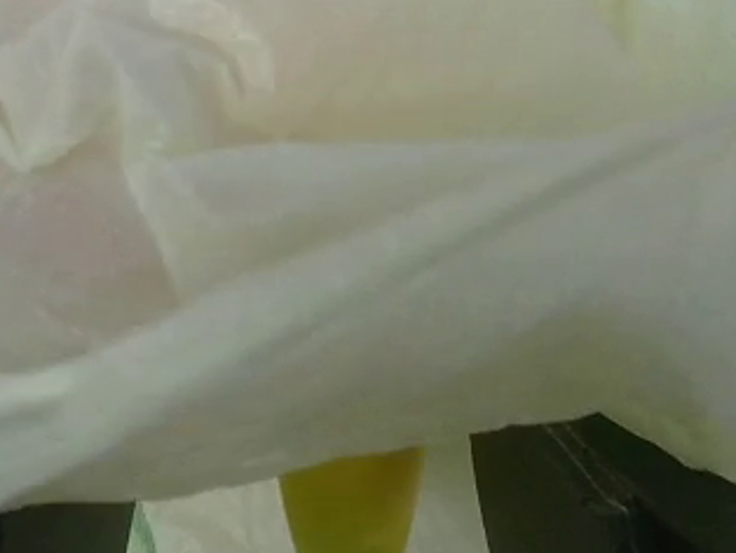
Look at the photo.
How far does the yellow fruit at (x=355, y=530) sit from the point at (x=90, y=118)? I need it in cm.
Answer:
It comes to 10.2 cm.
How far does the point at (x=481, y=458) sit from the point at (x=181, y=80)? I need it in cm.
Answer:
It comes to 10.2 cm.
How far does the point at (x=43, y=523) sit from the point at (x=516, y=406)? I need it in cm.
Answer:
It comes to 6.0 cm.
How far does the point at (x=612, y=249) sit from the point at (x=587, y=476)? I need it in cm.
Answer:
It comes to 9.8 cm.
